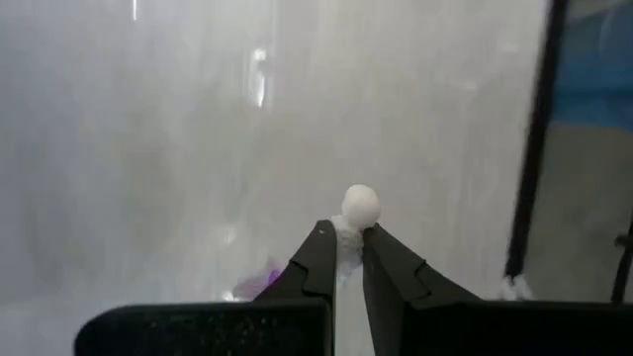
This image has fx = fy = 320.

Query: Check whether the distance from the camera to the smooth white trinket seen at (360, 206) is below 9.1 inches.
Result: Yep.
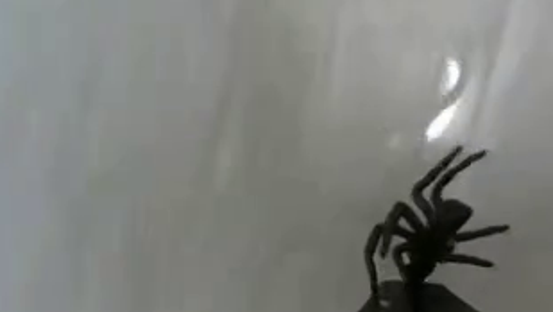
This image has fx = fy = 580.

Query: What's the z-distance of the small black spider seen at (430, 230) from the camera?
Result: ~4.3 inches.
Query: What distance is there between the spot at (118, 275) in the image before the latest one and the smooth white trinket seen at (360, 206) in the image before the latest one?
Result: ~4.6 inches.
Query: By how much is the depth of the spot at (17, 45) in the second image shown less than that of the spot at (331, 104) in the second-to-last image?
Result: 1.7 inches.
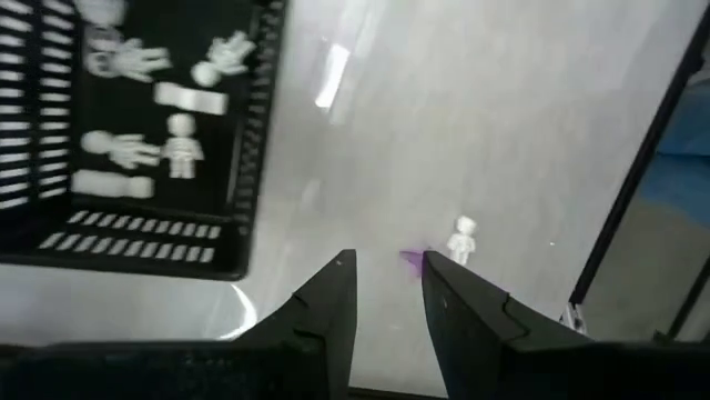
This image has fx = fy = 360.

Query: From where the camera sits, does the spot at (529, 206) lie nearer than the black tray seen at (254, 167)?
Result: Nope.
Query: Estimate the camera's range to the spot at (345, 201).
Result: ~9.6 inches.
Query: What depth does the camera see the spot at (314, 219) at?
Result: ~9.5 inches.
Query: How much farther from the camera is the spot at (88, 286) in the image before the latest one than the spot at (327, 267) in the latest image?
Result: 0.9 inches.
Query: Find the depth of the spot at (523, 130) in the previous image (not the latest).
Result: ~4.3 inches.
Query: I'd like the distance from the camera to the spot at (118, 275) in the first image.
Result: ~5.6 inches.
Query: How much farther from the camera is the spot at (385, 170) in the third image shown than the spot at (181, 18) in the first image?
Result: 4.4 inches.
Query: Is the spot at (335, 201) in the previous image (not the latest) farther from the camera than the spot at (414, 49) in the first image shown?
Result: Nope.
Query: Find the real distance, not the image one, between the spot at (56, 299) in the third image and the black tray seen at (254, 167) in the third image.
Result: ~6.2 inches.
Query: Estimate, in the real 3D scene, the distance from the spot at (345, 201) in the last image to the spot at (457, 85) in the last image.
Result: ~4.3 inches.
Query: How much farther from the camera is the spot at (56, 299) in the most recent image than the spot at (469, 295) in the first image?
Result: 5.9 inches.
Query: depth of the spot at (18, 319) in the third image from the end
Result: ~5.3 inches.
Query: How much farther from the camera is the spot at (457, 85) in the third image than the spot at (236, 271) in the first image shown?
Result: 3.2 inches.
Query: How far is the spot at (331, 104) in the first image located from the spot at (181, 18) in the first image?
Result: ~2.9 inches.
